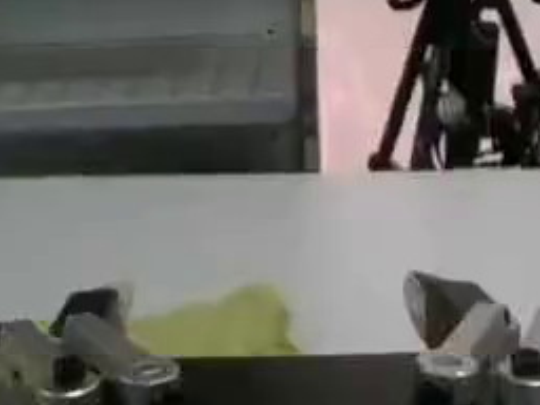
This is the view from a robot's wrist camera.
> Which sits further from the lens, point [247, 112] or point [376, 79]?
point [376, 79]
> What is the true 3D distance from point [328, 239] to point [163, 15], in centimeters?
approx. 92.7 cm
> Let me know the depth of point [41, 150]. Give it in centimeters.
approx. 135.1 cm
